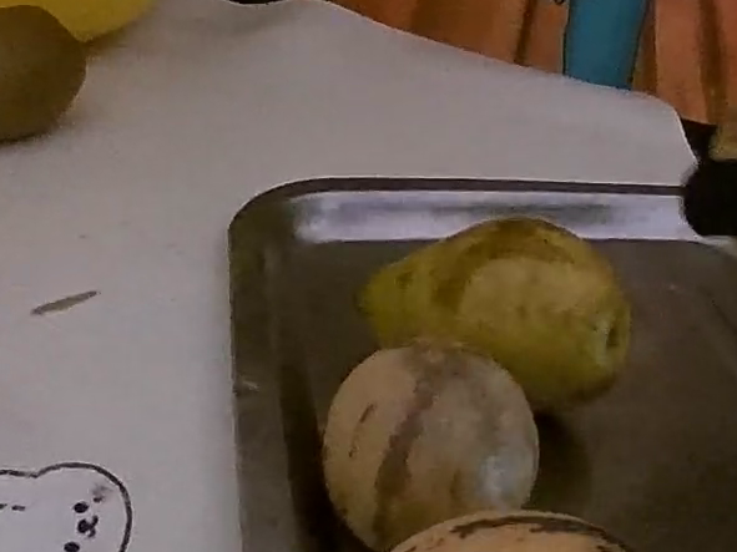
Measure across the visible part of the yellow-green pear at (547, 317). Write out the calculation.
True span ≈ 6.3 cm
Endpoints: (400, 256), (627, 351)
Span in the image = √((627 − 400)² + (351 − 256)²) = 246 px
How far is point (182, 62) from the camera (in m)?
0.412
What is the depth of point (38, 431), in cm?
20.5
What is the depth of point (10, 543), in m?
0.176
